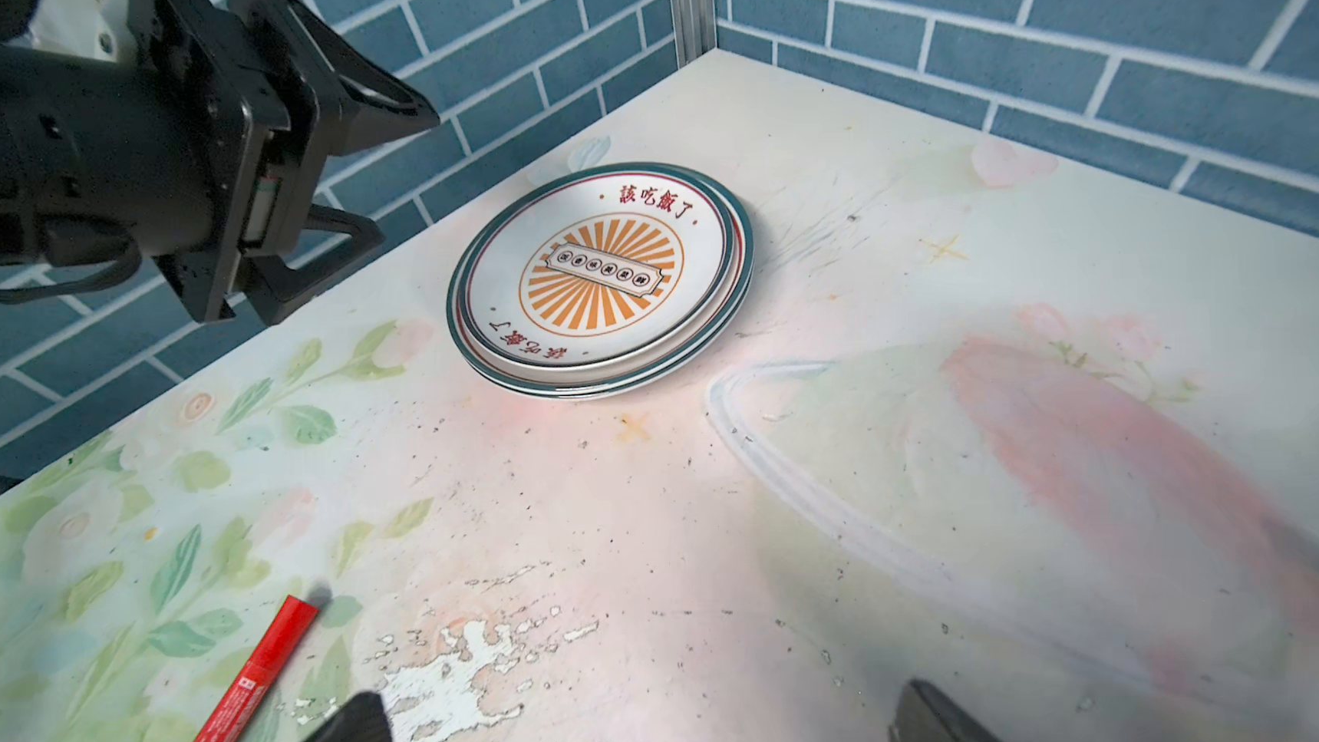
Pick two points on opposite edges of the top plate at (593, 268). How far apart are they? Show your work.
Real size ≈ 18.2 cm
Edges: (464, 320), (725, 212)
Size in pixels = √((725 - 464)² + (320 - 212)²) = 282 px
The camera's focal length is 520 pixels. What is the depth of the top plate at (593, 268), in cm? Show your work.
Depth = focal length × real size / size in pixels = 520 × 18.2 / 282 = 33.6 cm
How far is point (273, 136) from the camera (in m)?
0.173
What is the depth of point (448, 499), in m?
0.294
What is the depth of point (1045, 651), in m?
0.200
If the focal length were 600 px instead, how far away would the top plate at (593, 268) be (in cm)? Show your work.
Depth = focal length × real size / size in pixels = 600 × 18.2 / 282 = 38.7 cm
